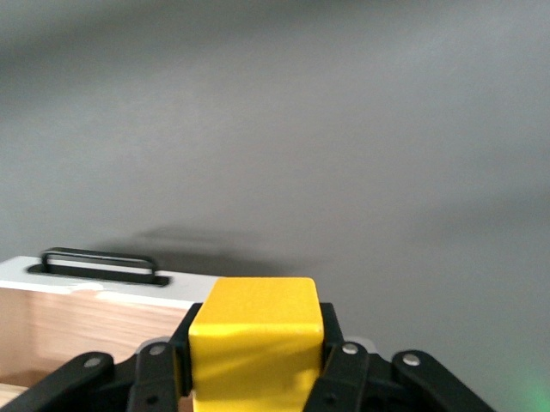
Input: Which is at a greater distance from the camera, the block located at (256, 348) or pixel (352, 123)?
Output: Pixel (352, 123) is the farther one.
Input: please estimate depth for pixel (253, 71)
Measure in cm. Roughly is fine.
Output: The depth is 50 cm.
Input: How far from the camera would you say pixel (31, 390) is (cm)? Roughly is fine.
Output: Somewhere near 10 cm.
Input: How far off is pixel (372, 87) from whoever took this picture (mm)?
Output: Roughly 486 mm from the viewpoint.
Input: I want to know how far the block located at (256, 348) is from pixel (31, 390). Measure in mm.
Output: My estimate is 69 mm.
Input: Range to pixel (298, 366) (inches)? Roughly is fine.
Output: Its depth is about 5 in.
